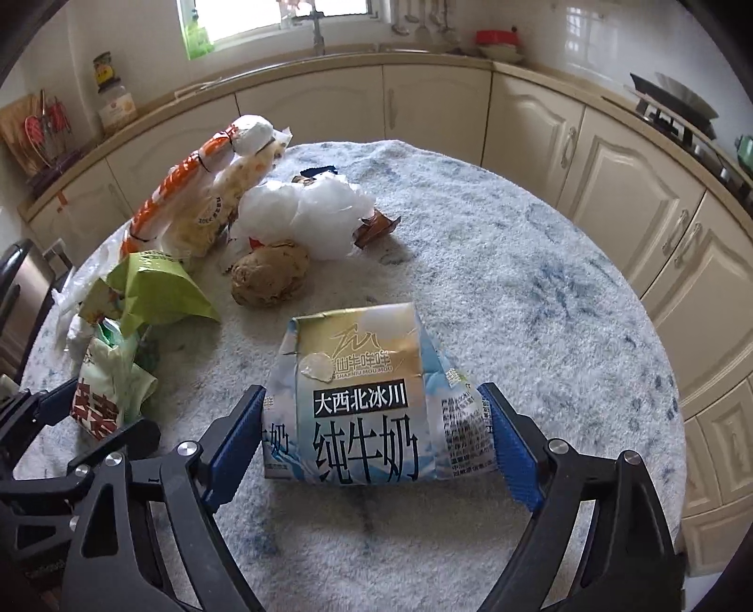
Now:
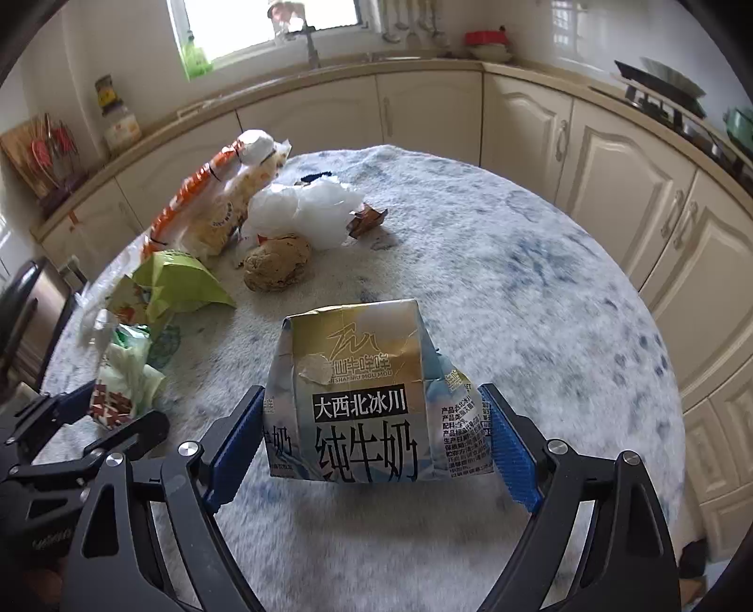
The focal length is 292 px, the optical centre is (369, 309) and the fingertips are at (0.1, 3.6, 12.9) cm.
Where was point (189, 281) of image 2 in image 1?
[168, 290]
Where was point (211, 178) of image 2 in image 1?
[199, 168]
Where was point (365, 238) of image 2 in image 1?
[373, 249]
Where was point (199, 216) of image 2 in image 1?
[184, 211]
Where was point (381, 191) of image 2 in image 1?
[390, 192]
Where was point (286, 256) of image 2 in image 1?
[281, 268]
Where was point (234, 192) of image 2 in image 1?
[224, 184]
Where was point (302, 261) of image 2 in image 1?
[300, 274]
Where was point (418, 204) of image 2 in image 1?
[431, 212]
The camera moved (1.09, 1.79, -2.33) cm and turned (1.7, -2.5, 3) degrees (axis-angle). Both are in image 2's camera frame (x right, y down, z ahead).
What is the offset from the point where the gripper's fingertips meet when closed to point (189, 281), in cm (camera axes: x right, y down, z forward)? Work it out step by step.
Same point in image 1: (168, 290)
Lens distortion: too large to triangulate
Estimated depth ≈ 16.2 cm
Right of the camera ≈ -11.7 cm
Down from the camera ≈ -1.8 cm
Offset = (right, down, depth) - fingertips = (-11.7, -1.8, 16.2) - (0.1, 3.6, 12.9) = (-11.8, -5.4, 3.3) cm
Between the fingers? no
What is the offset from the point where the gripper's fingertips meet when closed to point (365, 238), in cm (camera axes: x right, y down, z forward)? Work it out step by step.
Same point in image 1: (373, 249)
Lens distortion: small
With the camera's turn undone = (373, 249) rotated by (-1.7, 2.5, -3) degrees = (383, 257)
Disparity in y = 257 - 238 = 19 px
Pixels from centre = 257 - 309 = -52 px
Depth = (focal length * move down - pixels from centre * move ahead) / disparity = (292 * 1.79 - (-52) * (-2.33)) / 19 = (522.68 - 121.16) / 19 = 401.52 / 19 = 21.1 cm
Right of the camera = (x - centre x) * depth / focal length = (365 - 369) * 21.1 / 292 = -0.3 cm
Down from the camera = (y - centre y) * depth / focal length = (238 - 309) * 21.1 / 292 = -5.1 cm
Offset = (right, down, depth) - fingertips = (-0.3, -5.1, 21.1) - (0.1, 3.6, 12.9) = (-0.4, -8.7, 8.2) cm
Between the fingers? no
